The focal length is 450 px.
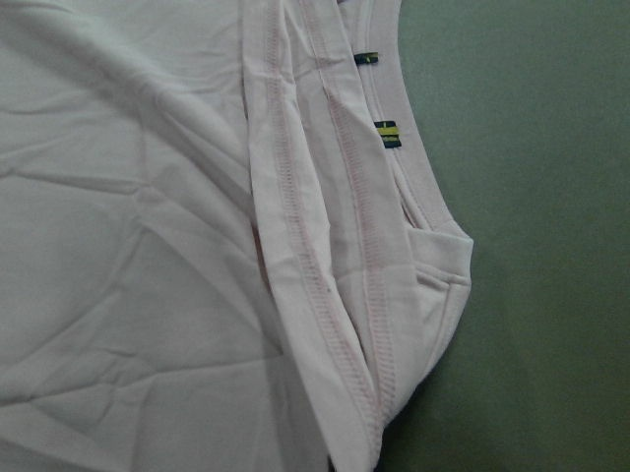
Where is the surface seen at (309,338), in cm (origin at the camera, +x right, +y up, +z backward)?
(-0.3, -4.2, -18.2)

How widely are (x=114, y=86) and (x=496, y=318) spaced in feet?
0.743

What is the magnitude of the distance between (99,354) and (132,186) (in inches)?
3.20

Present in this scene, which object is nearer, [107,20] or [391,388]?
[391,388]

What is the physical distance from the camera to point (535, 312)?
198 millimetres

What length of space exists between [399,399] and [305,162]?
11.6 centimetres

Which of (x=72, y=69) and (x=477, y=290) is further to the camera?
(x=72, y=69)

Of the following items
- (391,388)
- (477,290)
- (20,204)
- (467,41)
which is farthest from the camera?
(467,41)

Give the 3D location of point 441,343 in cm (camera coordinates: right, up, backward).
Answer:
(5.3, -4.6, -19.3)

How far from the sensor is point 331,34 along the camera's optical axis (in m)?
0.250

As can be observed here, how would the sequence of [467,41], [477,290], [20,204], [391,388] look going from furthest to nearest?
[467,41] > [20,204] > [477,290] > [391,388]

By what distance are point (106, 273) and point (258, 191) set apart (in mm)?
80

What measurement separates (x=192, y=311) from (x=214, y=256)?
0.027 metres

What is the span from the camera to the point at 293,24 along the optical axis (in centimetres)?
25.4

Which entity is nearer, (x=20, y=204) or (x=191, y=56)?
(x=20, y=204)

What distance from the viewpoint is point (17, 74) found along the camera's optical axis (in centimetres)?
25.3

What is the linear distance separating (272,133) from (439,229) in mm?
94

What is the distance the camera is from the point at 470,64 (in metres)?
0.242

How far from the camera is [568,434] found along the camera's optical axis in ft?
0.596

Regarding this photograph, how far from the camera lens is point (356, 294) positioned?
20.1cm

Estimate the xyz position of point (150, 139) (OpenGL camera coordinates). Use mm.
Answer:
(-86, 49, -234)

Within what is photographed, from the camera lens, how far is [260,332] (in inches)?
7.87

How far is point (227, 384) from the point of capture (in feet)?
0.635
